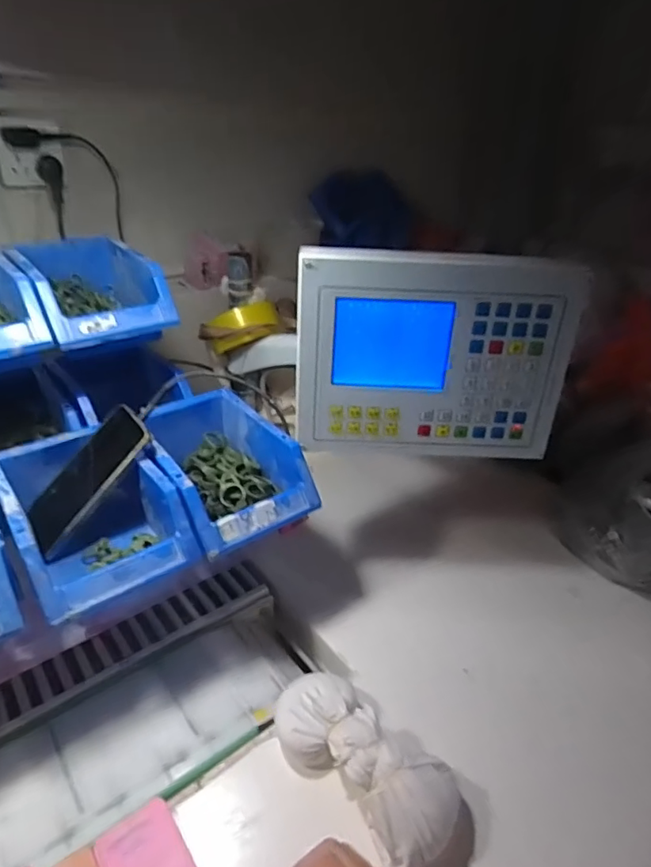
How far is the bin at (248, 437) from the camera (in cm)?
53.4
